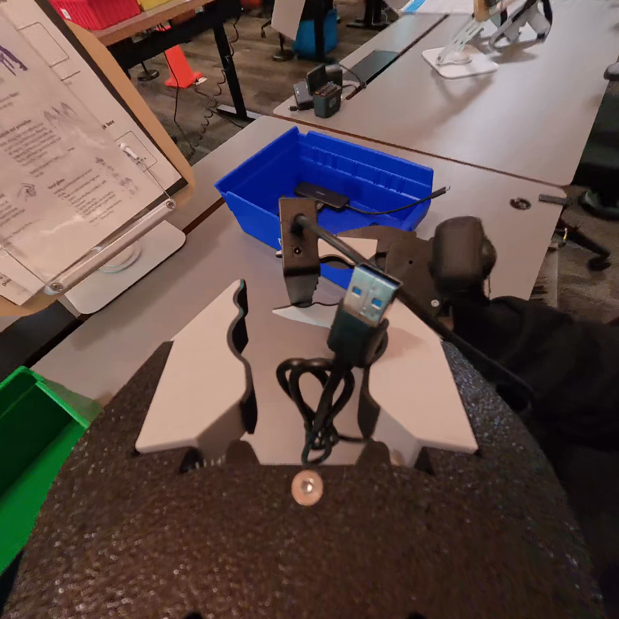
- Depth-wise, pixel (422, 446) or pixel (213, 340): which comes first?
- Pixel (422, 446)
- Determine the distance from pixel (99, 205) to pixel (213, 340).
- About 0.408 m
- If I'm looking through this camera, how far away is pixel (261, 98)?
- About 2.435 m
- does pixel (618, 334) sit further than 0.5 m away from the lens
- No
